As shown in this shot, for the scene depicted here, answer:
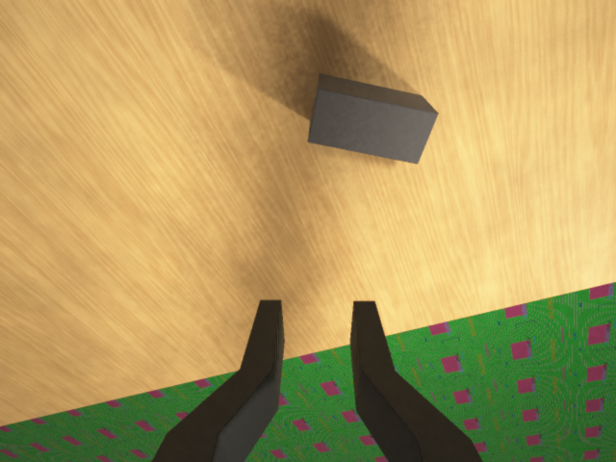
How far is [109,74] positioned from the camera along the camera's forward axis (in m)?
0.238

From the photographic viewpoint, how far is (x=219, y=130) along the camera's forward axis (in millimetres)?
258

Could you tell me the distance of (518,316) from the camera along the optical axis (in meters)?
1.646

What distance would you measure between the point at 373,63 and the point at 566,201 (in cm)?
19.8

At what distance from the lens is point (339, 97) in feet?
0.652

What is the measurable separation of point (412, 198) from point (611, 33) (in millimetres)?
158

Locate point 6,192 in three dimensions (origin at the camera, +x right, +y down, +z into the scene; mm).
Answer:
(-263, -34, 297)

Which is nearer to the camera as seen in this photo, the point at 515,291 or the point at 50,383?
the point at 515,291

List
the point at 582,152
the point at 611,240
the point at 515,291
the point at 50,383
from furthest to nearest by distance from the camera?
the point at 50,383, the point at 515,291, the point at 611,240, the point at 582,152

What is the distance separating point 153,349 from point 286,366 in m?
1.664

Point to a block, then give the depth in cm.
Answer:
[371,119], 20.5 cm

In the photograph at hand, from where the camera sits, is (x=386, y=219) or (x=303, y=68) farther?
(x=386, y=219)

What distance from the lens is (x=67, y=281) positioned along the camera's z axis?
35.8 centimetres

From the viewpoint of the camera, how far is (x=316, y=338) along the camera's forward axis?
15.60 inches

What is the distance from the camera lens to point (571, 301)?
1576 mm

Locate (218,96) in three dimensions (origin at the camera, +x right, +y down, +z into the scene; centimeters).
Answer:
(-6.4, -9.6, 24.4)

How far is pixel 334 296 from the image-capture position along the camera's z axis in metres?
0.356

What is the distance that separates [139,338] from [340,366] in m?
1.703
